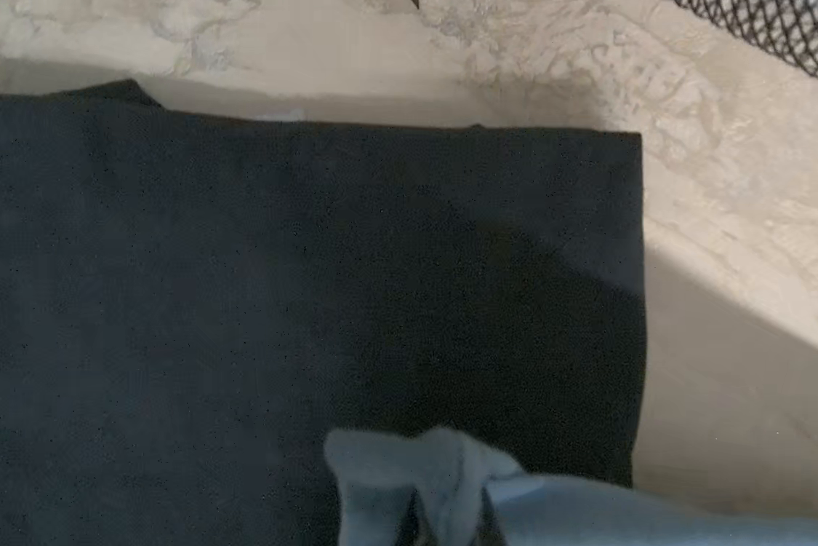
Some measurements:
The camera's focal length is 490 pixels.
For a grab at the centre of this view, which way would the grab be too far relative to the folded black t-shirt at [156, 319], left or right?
right
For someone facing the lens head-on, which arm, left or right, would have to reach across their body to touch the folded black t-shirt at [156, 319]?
left
